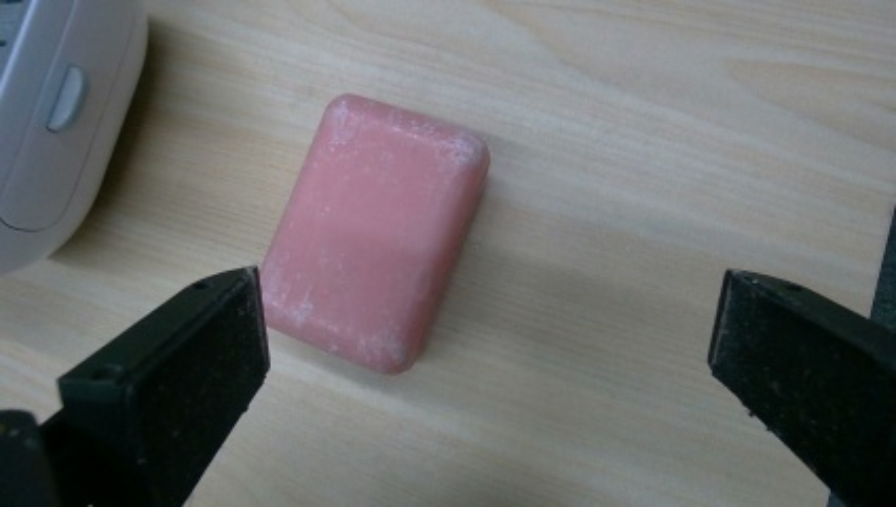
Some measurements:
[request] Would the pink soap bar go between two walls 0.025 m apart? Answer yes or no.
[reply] No.
